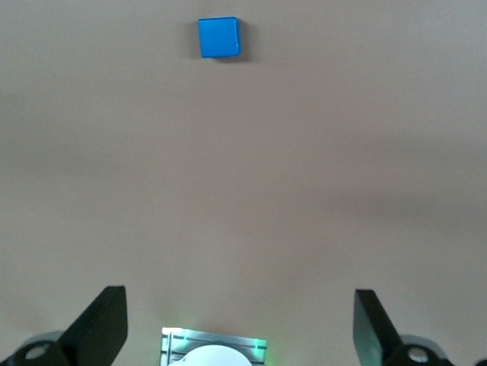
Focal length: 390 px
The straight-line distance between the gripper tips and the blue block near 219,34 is 16.1 in.
